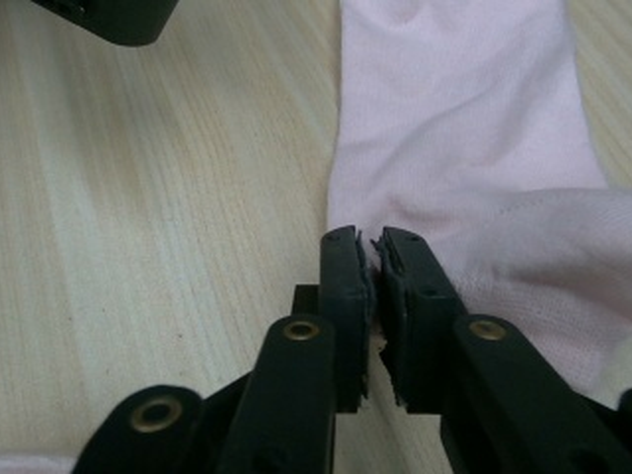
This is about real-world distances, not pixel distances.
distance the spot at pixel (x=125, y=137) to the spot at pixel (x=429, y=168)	96 millimetres
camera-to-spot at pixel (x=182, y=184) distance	131 millimetres
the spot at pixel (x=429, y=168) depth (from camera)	104 millimetres
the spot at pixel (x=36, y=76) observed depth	149 millimetres
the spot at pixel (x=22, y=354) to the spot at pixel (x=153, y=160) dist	64 millimetres
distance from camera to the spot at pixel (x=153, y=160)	134 millimetres
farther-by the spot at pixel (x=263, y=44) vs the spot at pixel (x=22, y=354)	28 millimetres
